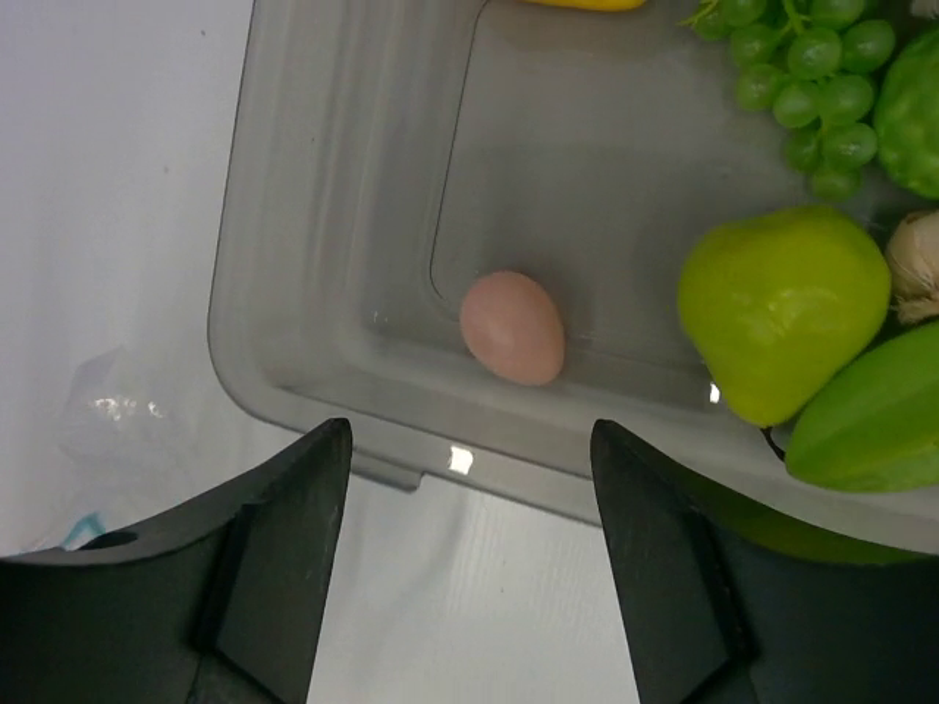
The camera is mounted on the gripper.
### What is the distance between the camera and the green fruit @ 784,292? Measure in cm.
Roughly 20.8 centimeters

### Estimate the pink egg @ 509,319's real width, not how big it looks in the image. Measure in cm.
Roughly 4.8 centimeters

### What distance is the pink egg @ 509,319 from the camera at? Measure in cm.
Roughly 26.3 centimeters

